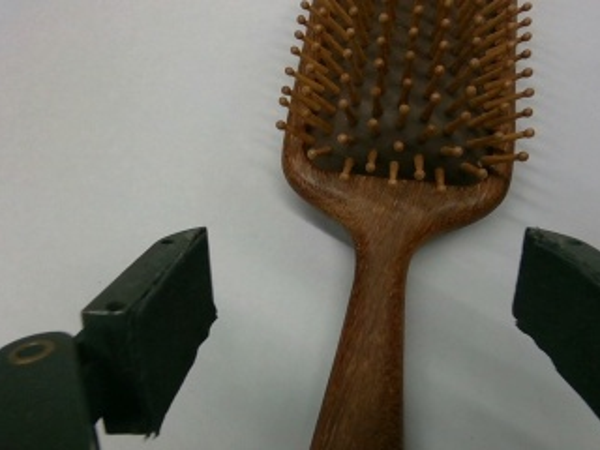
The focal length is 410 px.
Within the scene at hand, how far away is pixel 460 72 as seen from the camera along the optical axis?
5.51 inches

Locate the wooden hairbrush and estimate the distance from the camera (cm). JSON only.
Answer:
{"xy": [400, 141], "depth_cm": 13.6}

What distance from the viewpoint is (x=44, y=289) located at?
16.0 cm

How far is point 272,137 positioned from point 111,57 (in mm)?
90

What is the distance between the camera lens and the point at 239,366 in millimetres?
142

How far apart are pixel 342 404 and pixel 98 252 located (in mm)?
109

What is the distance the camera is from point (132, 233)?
16.3cm

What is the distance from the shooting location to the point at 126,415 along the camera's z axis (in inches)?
2.68

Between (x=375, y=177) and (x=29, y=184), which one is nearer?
(x=375, y=177)

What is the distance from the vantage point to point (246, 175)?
16.5 cm

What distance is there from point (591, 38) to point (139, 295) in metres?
0.201

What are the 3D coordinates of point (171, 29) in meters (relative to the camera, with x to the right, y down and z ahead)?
(-0.060, -0.092, 0.195)

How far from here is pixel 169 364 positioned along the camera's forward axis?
0.246 feet

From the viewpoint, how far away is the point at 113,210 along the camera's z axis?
0.168m

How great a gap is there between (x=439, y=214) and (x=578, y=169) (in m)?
0.063

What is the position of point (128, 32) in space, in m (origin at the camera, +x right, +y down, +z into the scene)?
(-0.081, -0.091, 0.197)

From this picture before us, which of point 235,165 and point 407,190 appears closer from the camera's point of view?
point 407,190

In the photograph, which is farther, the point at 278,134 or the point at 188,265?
the point at 278,134
